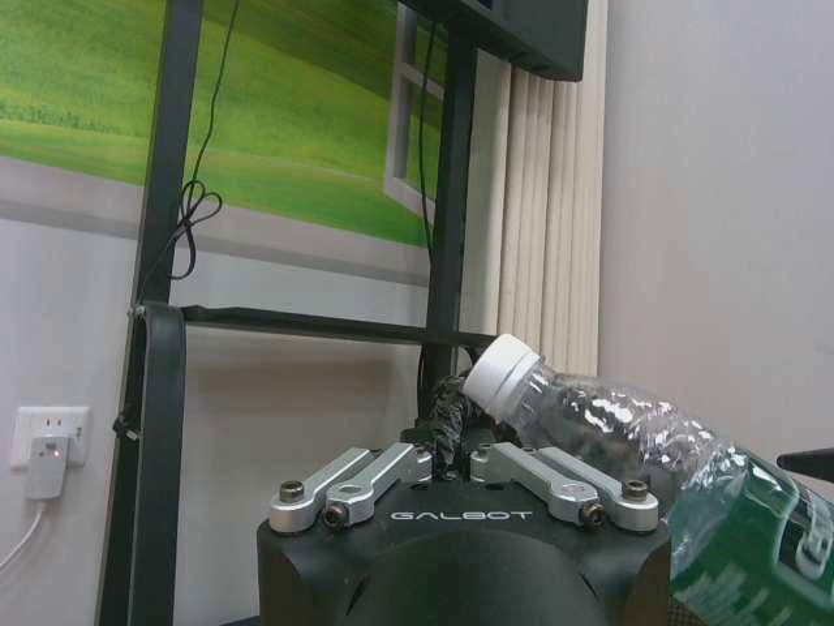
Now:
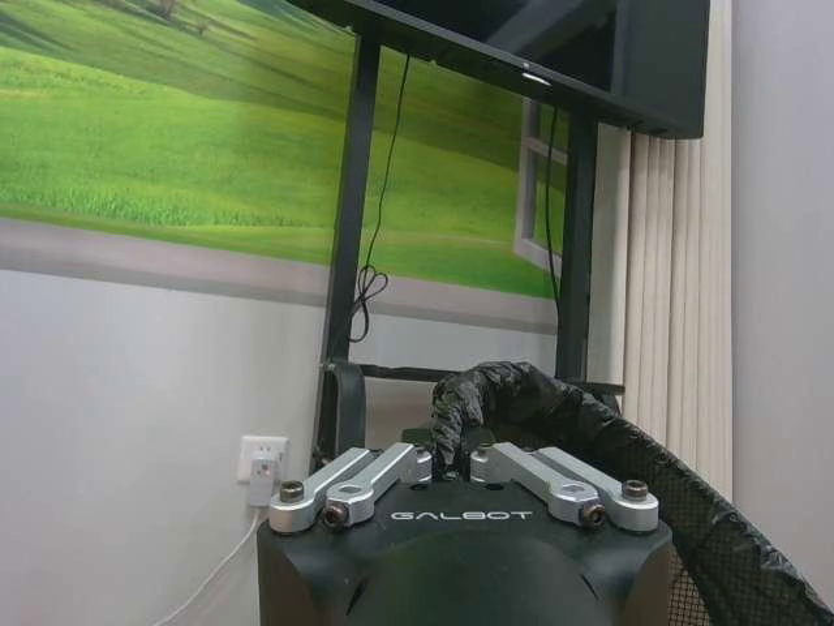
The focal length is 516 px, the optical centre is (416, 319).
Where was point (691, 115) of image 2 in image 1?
[572, 53]
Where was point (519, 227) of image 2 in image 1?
[389, 164]
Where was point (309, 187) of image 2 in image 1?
[118, 81]
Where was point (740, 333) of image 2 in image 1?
[607, 290]
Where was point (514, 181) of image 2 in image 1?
[384, 111]
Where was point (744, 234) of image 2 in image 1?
[614, 190]
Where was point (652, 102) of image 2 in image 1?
[535, 32]
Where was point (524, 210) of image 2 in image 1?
[395, 145]
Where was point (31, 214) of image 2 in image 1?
out of view
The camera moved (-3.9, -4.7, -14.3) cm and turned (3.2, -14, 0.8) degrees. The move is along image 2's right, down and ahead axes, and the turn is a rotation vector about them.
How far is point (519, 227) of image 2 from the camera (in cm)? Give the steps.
In image 1: (389, 164)
Lens distortion: small
Corrected for the turn = (389, 164) rotated by (-3.2, 14, -0.8) degrees = (514, 192)
Shift in y = 192 − 227 = -35 px
Pixels from centre = 192 − 319 = -127 px
Depth = (focal length × move down − pixels from centre × move ahead) ÷ shift = (516 × (-4.7) − (-127) × (-14.3)) ÷ (-35) = (-2425.2 − 1816.1) ÷ (-35) = -4241.3 ÷ (-35) = 121.2 cm
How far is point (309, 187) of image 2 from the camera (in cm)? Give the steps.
In image 1: (118, 81)
Lens distortion: small
Corrected for the turn = (118, 81) rotated by (-3.2, 14, -0.8) degrees = (270, 139)
Shift in y = 139 − 187 = -48 px
Pixels from centre = 139 − 319 = -180 px
Depth = (focal length × move down − pixels from centre × move ahead) ÷ shift = (516 × (-4.7) − (-180) × (-14.3)) ÷ (-48) = (-2425.2 − 2574) ÷ (-48) = -4999.2 ÷ (-48) = 104.1 cm
